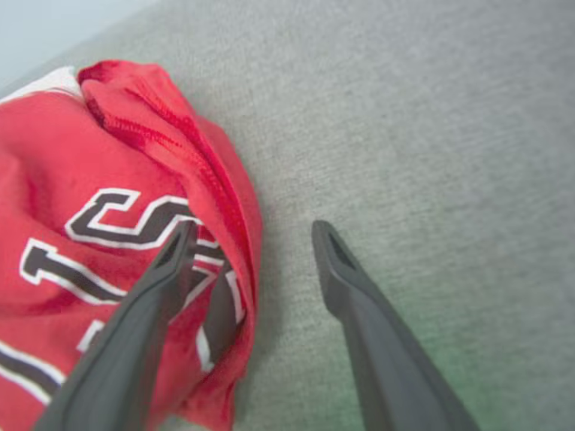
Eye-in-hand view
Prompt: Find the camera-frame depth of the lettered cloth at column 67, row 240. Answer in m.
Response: 0.091 metres.

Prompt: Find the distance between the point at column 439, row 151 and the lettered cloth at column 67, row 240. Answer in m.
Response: 0.141 metres.

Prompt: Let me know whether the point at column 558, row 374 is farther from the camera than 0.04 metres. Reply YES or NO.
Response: YES.

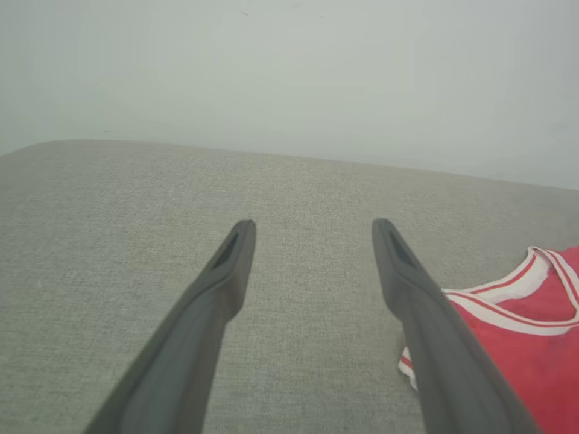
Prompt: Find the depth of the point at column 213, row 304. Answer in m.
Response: 0.074 metres.

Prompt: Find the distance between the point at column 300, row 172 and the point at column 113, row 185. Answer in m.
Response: 0.207 metres.

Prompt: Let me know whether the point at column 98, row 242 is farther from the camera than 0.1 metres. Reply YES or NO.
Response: YES.

